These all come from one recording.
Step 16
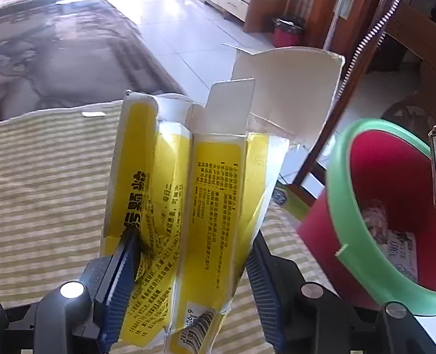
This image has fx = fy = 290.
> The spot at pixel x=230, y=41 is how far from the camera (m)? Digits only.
2.19
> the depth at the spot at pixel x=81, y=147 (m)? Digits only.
0.29
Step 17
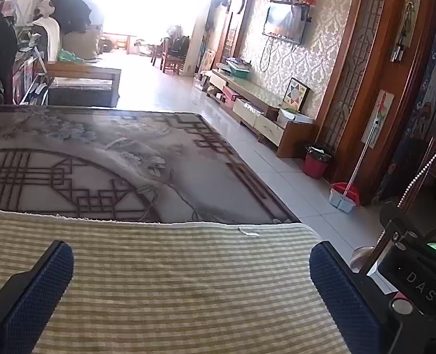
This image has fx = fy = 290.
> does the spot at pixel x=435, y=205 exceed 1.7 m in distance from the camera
yep
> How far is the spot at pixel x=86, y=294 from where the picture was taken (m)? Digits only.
0.26
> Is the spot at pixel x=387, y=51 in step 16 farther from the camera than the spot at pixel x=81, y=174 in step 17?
yep
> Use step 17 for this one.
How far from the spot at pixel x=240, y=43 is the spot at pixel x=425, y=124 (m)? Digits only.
2.75
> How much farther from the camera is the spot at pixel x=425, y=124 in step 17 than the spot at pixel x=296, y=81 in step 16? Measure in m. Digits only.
2.22
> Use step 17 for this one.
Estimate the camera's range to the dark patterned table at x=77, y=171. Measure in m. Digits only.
0.44
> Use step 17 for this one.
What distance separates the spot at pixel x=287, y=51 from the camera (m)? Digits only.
3.13
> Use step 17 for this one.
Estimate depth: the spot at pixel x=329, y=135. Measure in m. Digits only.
2.61
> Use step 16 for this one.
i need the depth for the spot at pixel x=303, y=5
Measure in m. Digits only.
2.12
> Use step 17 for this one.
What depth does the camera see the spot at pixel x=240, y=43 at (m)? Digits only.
3.93
